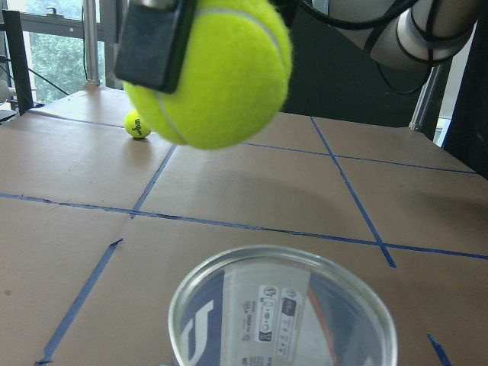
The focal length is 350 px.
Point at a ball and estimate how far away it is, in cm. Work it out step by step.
Position in the image: (231, 91)
Edges: (186, 45), (271, 120)
Span in pixels = √((271 - 186)² + (120 - 45)²) = 113 px
Physical span ≈ 4.1 cm
Distance = focal length × physical span / span in pixels = 350 × 4.1 / 113 = 12.7 cm
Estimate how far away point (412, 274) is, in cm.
51.0
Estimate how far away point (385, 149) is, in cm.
105.5
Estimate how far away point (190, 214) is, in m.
0.58
